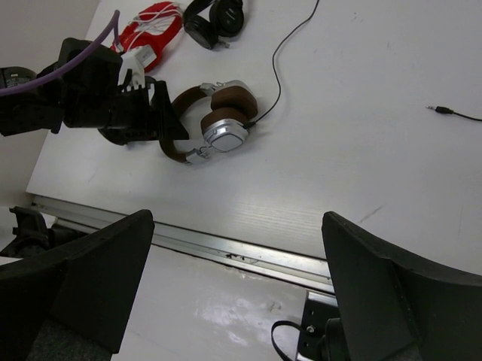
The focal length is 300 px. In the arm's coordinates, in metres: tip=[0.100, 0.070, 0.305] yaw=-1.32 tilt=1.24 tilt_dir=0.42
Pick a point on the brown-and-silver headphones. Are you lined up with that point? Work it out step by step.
Brown-and-silver headphones: at (233, 101)
Spot straight below the gripper: (344, 255)
Error right in the picture ~ -0.139 m
Error up in the picture ~ 0.244 m
Picture right, in the arm's axes = (cos(yaw), sin(yaw)) = (cos(-1.32), sin(-1.32)) = (0.248, -0.969)
Picture up, in the arm's axes = (-sin(yaw), cos(yaw)) = (0.969, 0.248)
Move = error right * picture right + error up * picture up = -0.139 * (0.248, -0.969) + 0.244 * (0.969, 0.248) = (0.202, 0.195) m
New position = tip + move = (0.100, 0.070) + (0.202, 0.195) = (0.302, 0.265) m
Distance to move = sqrt(0.202**2 + 0.195**2) = 0.281 m
Lined up (within 0.02 m)? 0.281 >= 0.02, so no
